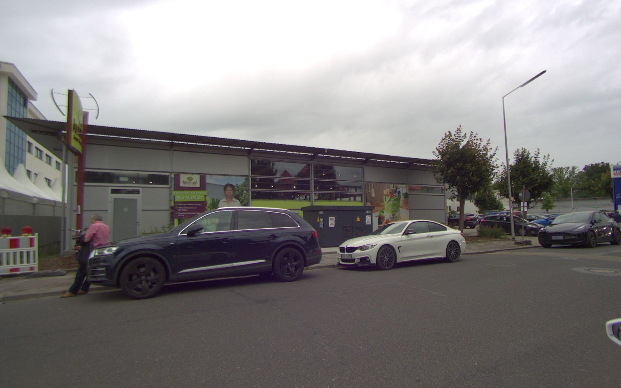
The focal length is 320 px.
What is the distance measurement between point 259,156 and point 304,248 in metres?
10.0

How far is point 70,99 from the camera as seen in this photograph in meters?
9.80

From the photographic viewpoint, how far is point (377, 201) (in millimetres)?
20713

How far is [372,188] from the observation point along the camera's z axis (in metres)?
20.5

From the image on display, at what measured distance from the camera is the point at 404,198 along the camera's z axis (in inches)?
861

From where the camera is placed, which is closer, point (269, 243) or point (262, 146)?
point (269, 243)

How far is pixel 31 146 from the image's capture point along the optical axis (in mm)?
39354

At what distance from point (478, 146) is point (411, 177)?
4.56 metres

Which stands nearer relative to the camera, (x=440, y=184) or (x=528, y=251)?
(x=528, y=251)

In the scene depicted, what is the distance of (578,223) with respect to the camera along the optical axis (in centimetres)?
1396

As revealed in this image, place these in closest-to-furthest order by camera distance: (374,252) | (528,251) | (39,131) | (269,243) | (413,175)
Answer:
(269,243)
(374,252)
(528,251)
(39,131)
(413,175)

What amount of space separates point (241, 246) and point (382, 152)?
14222 millimetres

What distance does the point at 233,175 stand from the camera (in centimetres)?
1624

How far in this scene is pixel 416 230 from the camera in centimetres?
978

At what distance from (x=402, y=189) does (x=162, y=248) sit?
1813cm

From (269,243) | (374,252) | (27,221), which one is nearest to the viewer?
(269,243)

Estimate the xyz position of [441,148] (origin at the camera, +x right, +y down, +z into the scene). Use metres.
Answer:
(7.84, -2.82, 19.43)

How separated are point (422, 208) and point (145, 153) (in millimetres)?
17810

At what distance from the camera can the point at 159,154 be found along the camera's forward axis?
1475cm

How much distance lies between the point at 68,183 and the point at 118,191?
5.79ft

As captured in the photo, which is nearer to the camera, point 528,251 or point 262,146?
point 528,251

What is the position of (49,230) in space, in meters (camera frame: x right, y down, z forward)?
(-17.84, 2.24, 21.58)

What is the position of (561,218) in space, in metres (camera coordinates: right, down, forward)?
(12.62, 1.08, 16.18)
